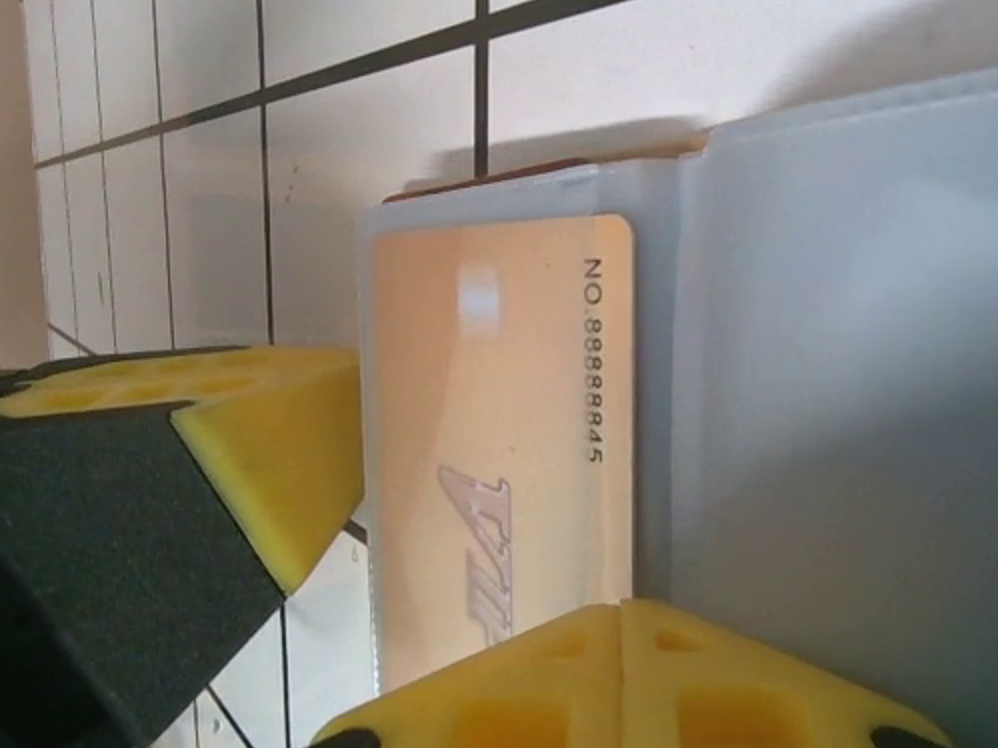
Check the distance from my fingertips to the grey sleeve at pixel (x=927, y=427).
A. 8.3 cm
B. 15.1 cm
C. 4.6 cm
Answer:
C
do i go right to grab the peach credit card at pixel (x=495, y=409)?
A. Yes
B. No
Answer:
B
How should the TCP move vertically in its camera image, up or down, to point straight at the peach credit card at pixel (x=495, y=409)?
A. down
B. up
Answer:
B
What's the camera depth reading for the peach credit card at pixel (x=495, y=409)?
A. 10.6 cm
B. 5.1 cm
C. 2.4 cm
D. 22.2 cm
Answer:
A
